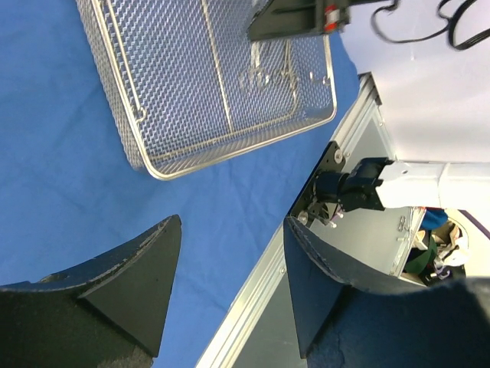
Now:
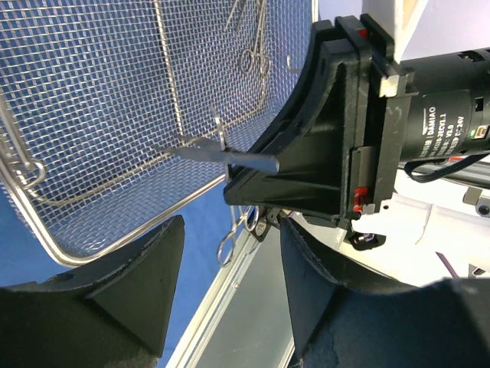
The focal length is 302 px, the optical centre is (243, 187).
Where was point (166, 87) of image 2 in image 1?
[218, 90]
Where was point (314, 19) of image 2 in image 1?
[325, 41]
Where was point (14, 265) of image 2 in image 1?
[121, 192]
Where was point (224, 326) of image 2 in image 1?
[273, 309]
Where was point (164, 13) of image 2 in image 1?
[216, 44]
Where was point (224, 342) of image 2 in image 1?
[274, 328]
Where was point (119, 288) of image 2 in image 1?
on the gripper
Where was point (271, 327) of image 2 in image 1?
hidden
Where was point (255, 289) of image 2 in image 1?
hidden
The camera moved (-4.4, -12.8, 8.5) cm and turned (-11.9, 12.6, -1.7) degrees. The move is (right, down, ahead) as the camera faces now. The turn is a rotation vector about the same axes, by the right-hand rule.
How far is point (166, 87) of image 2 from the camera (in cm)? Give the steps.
Match in image 1: (218, 90)
Lens distortion: small
With the camera's turn undone = (218, 90) rotated by (11.9, -12.6, 1.7) degrees = (147, 6)
Shift in y = 6 − 87 = -81 px
Pixels from centre = 6 − 187 = -181 px
Depth = (focal length × move down − pixels from centre × move ahead) ÷ shift = (302 × (-12.8) − (-181) × 8.5) ÷ (-81) = (-3865.6 − (-1538.5)) ÷ (-81) = -2327.1 ÷ (-81) = 28.7 cm
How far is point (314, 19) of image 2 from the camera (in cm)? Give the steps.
Match in image 1: (325, 41)
Lens distortion: small
With the camera's turn undone = (325, 41) rotated by (11.9, -12.6, 1.7) degrees = (268, -37)
Shift in y = -37 − 19 = -56 px
Pixels from centre = -37 − 187 = -224 px
Depth = (focal length × move down − pixels from centre × move ahead) ÷ shift = (302 × (-12.8) − (-224) × 8.5) ÷ (-56) = (-3865.6 − (-1904)) ÷ (-56) = -1961.6 ÷ (-56) = 35.0 cm
